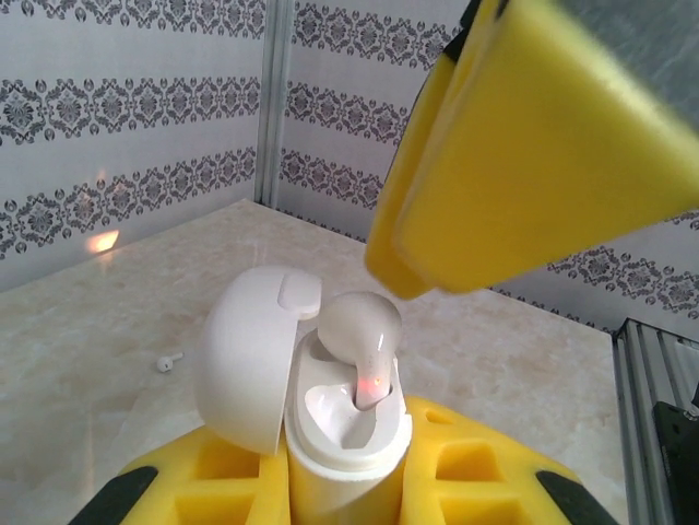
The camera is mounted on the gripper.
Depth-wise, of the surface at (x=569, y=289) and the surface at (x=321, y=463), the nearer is the surface at (x=321, y=463).
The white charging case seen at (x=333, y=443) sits 6.8 centimeters from the camera.
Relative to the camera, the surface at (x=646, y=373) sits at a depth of 58.1 centimeters.
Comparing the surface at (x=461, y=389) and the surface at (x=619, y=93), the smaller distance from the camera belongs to the surface at (x=619, y=93).
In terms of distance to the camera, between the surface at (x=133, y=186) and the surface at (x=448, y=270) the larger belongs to the surface at (x=133, y=186).
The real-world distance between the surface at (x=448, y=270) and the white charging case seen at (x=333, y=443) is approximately 3.3 centimeters.
